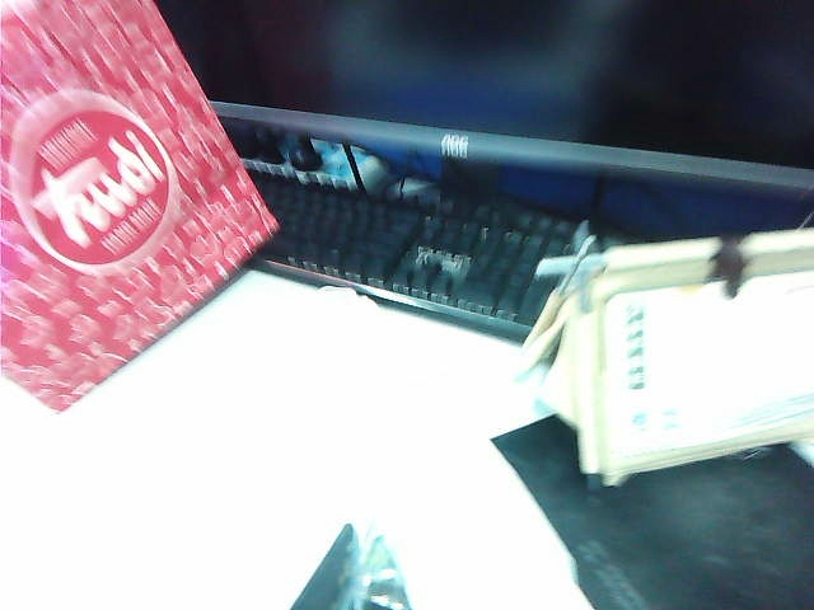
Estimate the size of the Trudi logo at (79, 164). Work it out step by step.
True size ≈ 12.9 cm
Endpoints: (37, 101), (142, 258)
Size in the image = √((142 - 37)² + (258 - 101)²) = 189 px
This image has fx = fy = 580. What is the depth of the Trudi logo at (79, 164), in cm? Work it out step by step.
Depth = focal length × true size / size in the image = 580 × 12.9 / 189 = 39.6 cm
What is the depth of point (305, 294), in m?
0.565
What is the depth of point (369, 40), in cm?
48.5
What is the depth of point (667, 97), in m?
0.449
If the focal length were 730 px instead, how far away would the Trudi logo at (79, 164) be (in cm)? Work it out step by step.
Depth = focal length × true size / size in the image = 730 × 12.9 / 189 = 49.8 cm
